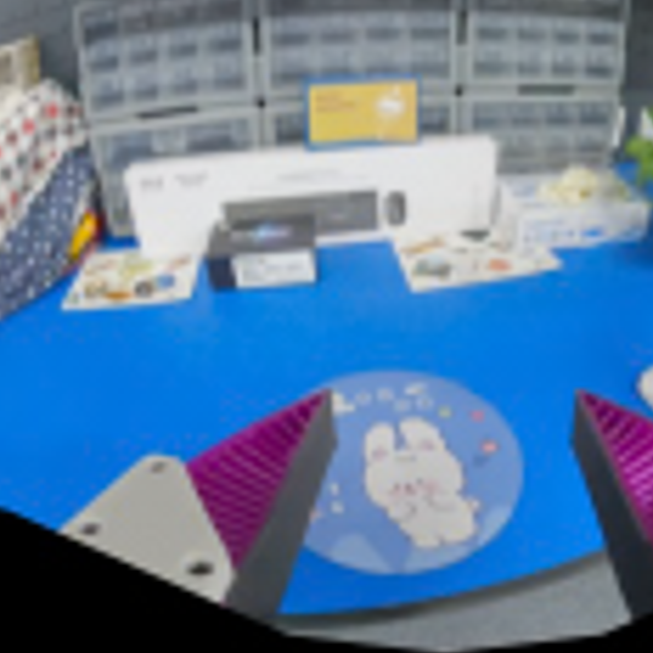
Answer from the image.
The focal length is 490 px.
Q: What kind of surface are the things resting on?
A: They are on a bright blue tabletop.
Q: The round pale-blue mouse mat at x=408, y=464 — depth? A rough figure will do. Answer in a sentence.
A: It's 40cm away.
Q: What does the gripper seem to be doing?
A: It is held open over the round bunny mat, but it isn't holding anything, so the exact task isn't clear.
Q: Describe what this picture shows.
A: An open gripper with purple ridged inner sides reaches over a round pale-blue mat with a white cartoon bunny on it, with a white keyboard-and-mouse box, a small dark box, sticker-like sheets and clear plastic drawers behind.
Q: What's the z-distance of the surface at x=160, y=470 from the camera? A rough figure will do. Answer in a sentence.
A: Its depth is about 11cm.
